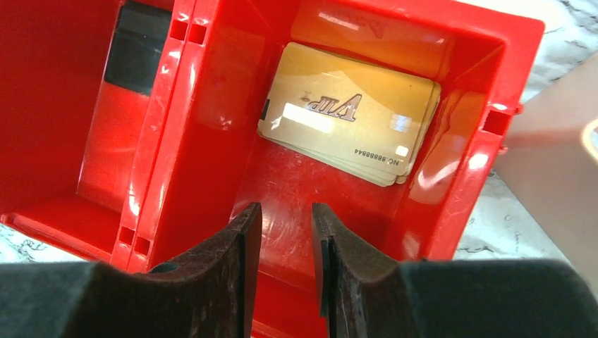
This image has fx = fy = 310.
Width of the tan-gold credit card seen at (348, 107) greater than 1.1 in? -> Yep
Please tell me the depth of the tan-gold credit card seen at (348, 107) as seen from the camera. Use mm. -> Roughly 174 mm
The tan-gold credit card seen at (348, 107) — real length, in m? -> Roughly 0.088 m
